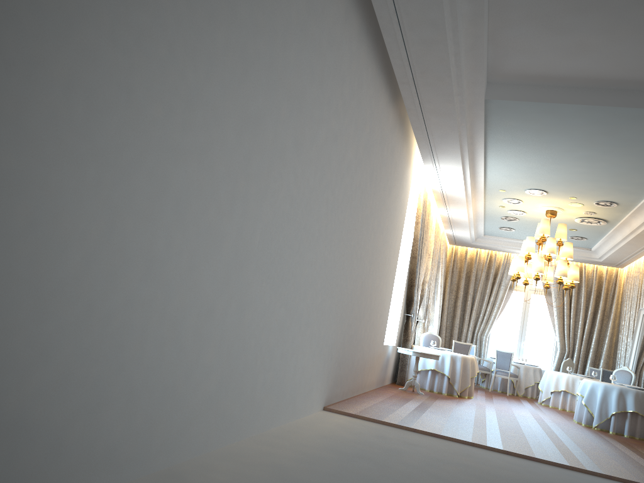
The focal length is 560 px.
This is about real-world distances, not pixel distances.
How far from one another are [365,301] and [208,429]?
174 inches

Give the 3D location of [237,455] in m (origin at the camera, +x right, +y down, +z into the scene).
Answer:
(-0.59, 1.50, 3.91)

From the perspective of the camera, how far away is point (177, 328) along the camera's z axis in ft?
10.6

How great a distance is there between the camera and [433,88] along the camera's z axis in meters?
6.94

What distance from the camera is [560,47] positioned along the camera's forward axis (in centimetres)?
643

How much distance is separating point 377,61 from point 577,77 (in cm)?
255

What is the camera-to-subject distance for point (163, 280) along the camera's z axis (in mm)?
3018

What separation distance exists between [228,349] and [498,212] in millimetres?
10842

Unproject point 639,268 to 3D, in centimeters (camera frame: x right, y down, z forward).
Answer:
(833, 70, 1462)

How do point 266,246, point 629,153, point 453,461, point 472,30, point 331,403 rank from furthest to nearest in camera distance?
point 629,153
point 331,403
point 472,30
point 453,461
point 266,246

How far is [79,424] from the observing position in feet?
8.32

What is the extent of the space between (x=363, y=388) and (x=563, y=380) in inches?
262

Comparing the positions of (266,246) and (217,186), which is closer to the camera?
(217,186)

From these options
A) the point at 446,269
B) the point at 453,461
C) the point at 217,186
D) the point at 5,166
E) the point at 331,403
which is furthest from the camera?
the point at 446,269

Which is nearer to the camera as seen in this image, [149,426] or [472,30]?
[149,426]

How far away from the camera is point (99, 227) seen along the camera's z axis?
2.48 metres

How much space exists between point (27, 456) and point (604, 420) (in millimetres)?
10153

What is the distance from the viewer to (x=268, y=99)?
397 cm

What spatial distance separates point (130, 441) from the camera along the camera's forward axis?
2.94 meters

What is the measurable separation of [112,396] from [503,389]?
45.9 feet

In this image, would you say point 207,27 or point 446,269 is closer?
point 207,27

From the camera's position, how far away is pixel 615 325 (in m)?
16.1

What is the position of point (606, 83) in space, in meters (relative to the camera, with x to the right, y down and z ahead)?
(3.59, -1.99, 7.04)
